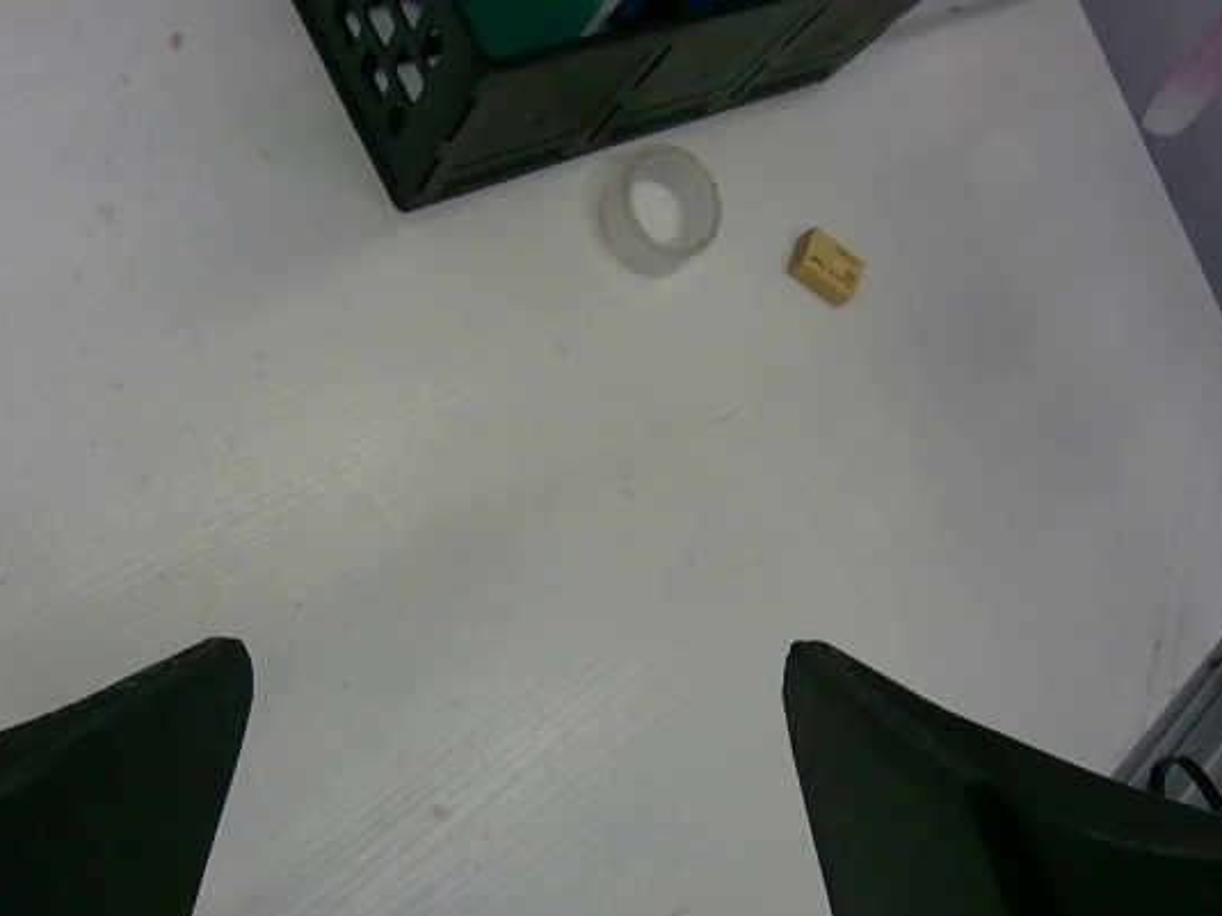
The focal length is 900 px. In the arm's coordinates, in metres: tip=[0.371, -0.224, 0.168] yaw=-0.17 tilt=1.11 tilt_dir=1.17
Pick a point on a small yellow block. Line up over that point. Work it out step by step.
Small yellow block: pixel (821, 263)
Spot straight below the gripper: (321, 689)
Error right in the image: about 0.215 m
Error up in the image: about 0.195 m
Image right, in the arm's axes = (cos(yaw), sin(yaw)) = (cos(-0.17), sin(-0.17)) = (0.986, -0.169)
Image up, in the arm's axes = (-sin(yaw), cos(yaw)) = (0.169, 0.986)
Move = error right * image right + error up * image up = 0.215 * (0.986, -0.169) + 0.195 * (0.169, 0.986) = (0.245, 0.156) m
Goal = tip + move = (0.371, -0.224) + (0.245, 0.156) = (0.616, -0.068) m
Length of the move = sqrt(0.245^2 + 0.156^2) = 0.290 m
Lined up before moving (within 0.02 m)? 0.290 >= 0.02, so no
